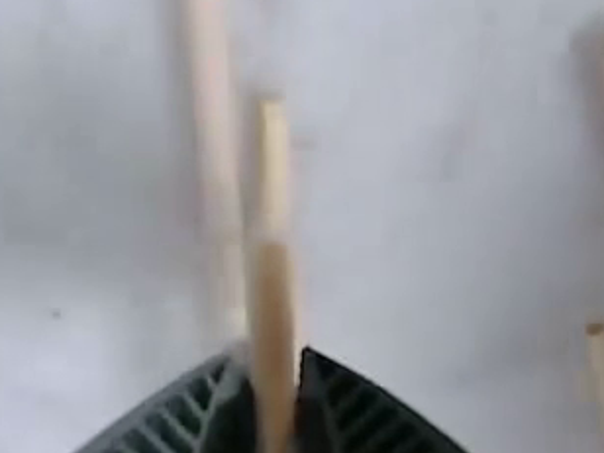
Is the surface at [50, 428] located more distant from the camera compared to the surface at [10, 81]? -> Yes.
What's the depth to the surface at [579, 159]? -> 13.8 centimeters.
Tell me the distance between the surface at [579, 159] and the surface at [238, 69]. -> 5.5 centimeters.
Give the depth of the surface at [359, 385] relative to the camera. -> 12.2 centimeters.
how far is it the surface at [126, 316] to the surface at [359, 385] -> 4.9 centimeters.
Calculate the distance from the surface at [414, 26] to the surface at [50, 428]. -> 9.7 centimeters.
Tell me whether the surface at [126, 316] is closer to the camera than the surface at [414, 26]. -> No.
